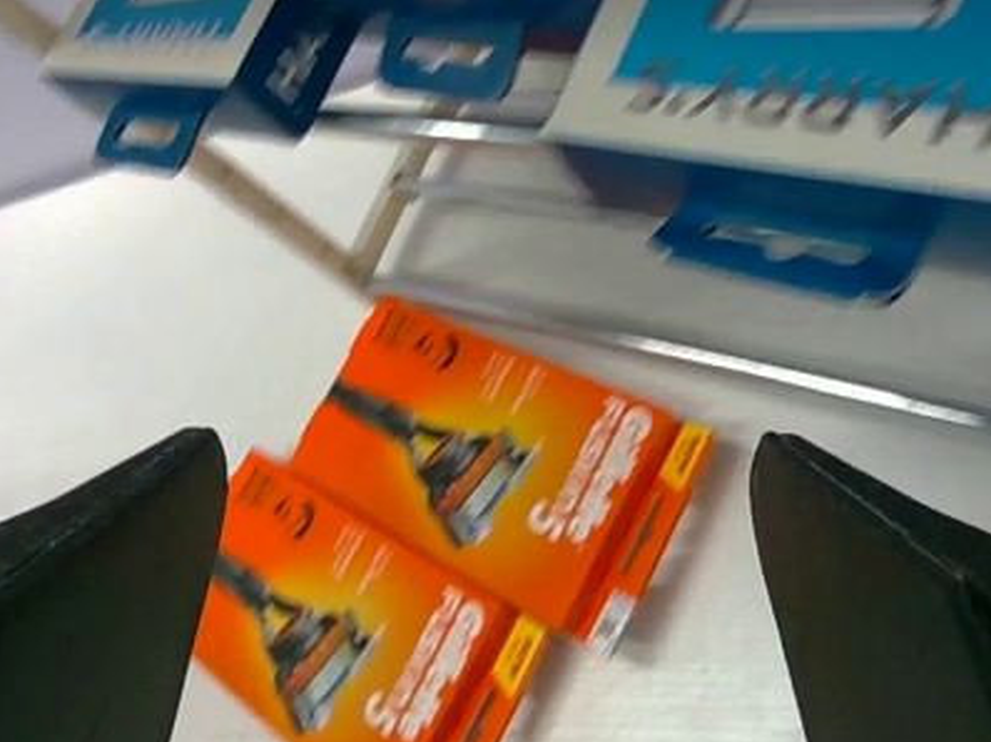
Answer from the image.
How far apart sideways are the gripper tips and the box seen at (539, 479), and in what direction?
1.0 inches to the right.
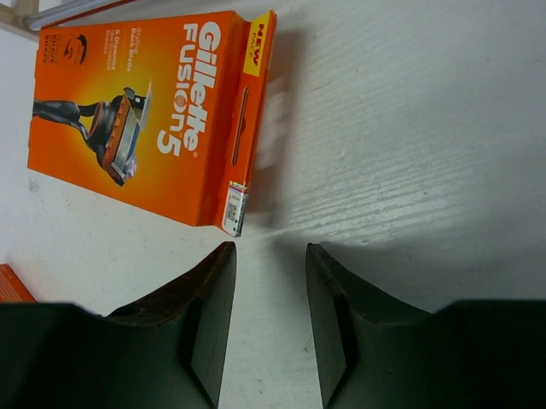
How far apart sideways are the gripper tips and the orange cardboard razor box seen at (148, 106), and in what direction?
2.4 inches to the left.
